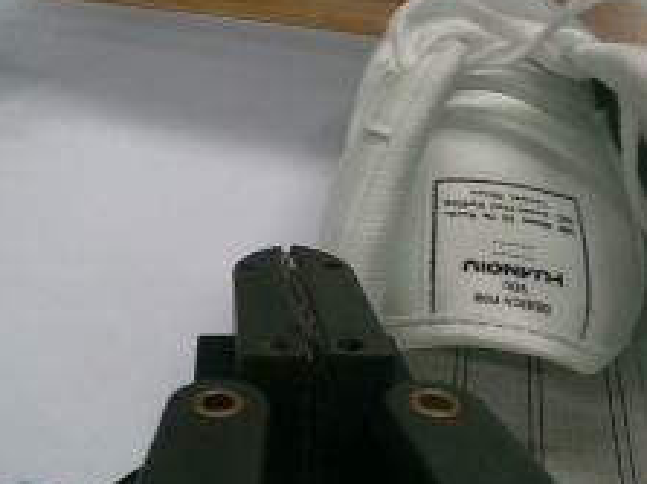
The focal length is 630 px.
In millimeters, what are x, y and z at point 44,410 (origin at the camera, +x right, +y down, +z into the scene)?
(-97, 59, 206)

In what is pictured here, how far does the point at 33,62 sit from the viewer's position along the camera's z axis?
0.383 meters

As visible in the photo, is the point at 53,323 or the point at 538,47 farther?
the point at 53,323

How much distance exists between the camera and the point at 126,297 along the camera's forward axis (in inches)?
9.44

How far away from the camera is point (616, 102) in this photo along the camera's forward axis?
0.569 feet

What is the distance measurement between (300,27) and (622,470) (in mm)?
292

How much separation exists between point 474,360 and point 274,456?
4.76 inches

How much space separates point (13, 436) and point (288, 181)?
0.153 metres

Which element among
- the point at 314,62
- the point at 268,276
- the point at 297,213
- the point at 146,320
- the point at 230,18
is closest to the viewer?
the point at 268,276

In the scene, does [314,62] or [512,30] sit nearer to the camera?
[512,30]

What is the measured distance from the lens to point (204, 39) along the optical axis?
381 millimetres

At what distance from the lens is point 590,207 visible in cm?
16.4

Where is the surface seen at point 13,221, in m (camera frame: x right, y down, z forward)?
(-0.144, -0.010, 0.276)

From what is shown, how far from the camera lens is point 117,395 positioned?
209mm

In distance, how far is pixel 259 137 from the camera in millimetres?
306

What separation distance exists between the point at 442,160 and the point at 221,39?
252 mm

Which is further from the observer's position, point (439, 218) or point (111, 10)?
point (111, 10)

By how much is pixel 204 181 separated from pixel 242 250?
0.163 ft

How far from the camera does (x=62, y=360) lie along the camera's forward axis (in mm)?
220

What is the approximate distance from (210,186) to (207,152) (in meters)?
0.027

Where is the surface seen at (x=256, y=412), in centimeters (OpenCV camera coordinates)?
(-0.7, 1.9, 6.8)

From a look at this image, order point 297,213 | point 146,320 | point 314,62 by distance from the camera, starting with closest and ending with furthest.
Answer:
point 146,320
point 297,213
point 314,62

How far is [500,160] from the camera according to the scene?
0.168m
